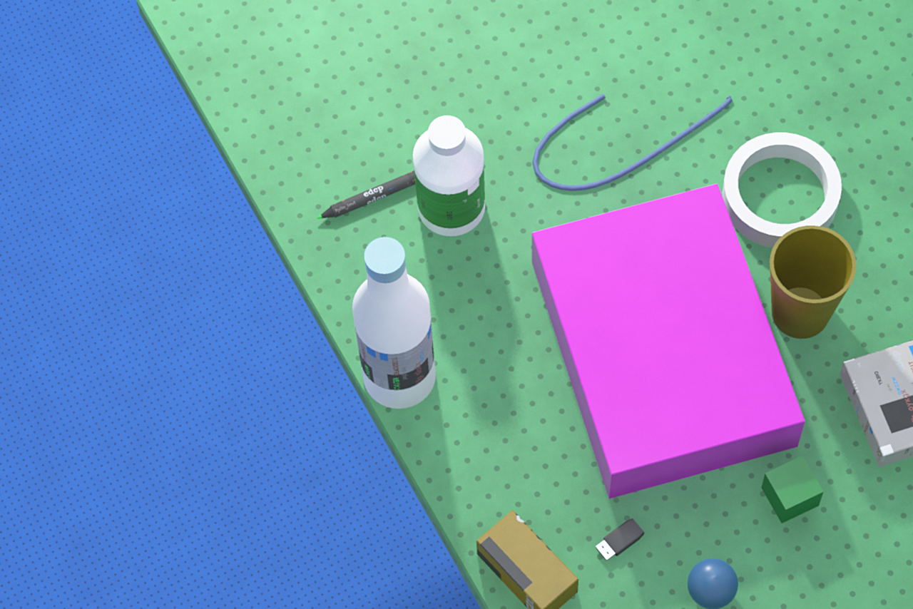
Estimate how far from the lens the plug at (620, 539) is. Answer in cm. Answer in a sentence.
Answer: Its depth is about 191 cm.
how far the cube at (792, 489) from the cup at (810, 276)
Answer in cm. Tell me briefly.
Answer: Best guess: 19 cm.
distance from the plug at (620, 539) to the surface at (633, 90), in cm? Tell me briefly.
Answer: Somewhere around 41 cm.
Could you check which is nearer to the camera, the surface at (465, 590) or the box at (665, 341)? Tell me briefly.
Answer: The box at (665, 341), it seems.
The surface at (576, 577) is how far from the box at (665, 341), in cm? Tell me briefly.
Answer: Roughly 21 cm.
